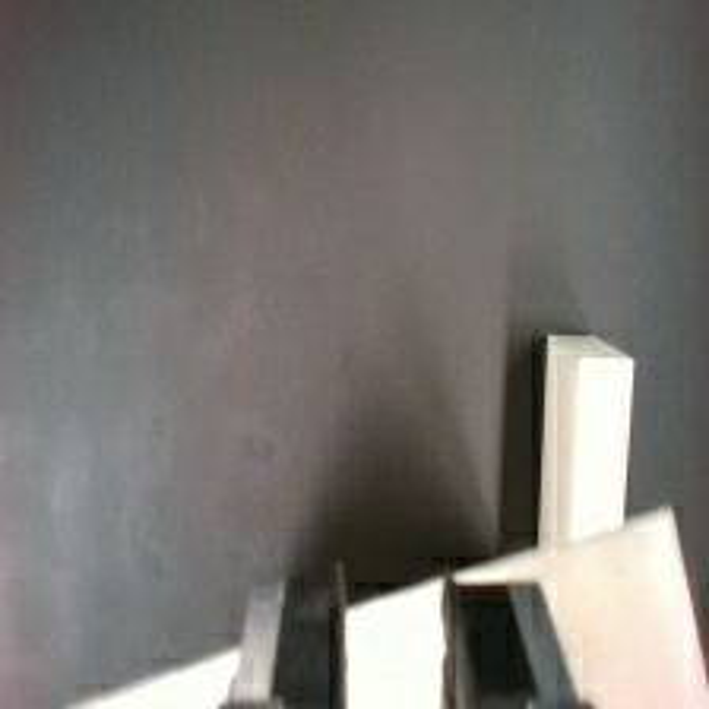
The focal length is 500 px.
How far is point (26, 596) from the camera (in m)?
0.218
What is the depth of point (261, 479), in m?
0.217
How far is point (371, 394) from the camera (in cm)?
21.5
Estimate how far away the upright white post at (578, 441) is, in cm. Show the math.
Actual size: about 3.3 cm
Edge pixels: (543, 440), (628, 444)
Apparent size = sqrt((628 - 543)^2 + (444 - 440)^2) = 85 px
Depth = focal length * actual size / apparent size = 500 * 3.3 / 85 = 19.4 cm
